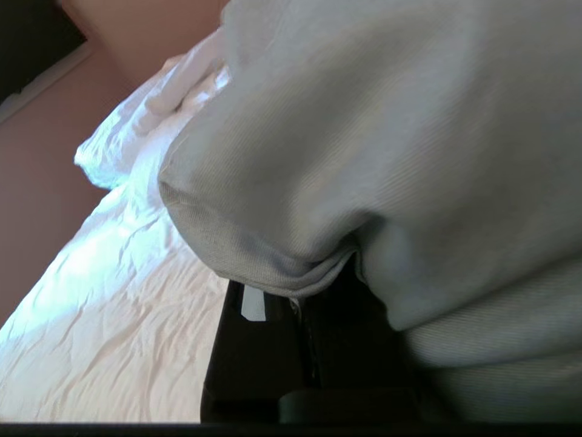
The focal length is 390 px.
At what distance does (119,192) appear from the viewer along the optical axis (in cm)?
162.0

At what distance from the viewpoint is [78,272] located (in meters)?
1.249

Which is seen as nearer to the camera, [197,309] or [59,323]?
[197,309]

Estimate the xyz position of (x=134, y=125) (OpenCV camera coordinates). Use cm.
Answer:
(-60.3, -35.6, 145.8)

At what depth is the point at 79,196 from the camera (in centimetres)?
244.2

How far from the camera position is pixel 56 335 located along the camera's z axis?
1015mm

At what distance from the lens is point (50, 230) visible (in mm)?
2243

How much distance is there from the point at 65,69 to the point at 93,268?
195.6 centimetres

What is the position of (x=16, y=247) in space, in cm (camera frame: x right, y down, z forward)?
(-154.9, 16.3, 207.1)

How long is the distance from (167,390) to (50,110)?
239.9 centimetres

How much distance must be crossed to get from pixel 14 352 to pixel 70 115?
191.8 centimetres

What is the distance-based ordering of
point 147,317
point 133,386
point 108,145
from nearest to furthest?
1. point 133,386
2. point 147,317
3. point 108,145

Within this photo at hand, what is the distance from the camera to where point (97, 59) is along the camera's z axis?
2742 millimetres

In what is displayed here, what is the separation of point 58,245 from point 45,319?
4.373 feet

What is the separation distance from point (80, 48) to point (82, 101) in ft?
1.241

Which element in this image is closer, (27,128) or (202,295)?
(202,295)

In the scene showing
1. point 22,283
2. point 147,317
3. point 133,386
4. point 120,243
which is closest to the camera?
point 133,386

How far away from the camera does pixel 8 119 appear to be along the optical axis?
7.055ft

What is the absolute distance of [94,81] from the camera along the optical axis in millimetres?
2693

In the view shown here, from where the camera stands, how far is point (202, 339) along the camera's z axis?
71.3 cm

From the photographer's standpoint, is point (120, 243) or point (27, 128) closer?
point (120, 243)

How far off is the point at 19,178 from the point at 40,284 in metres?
1.160

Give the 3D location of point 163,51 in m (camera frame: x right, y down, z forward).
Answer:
(-0.907, -1.186, 2.703)
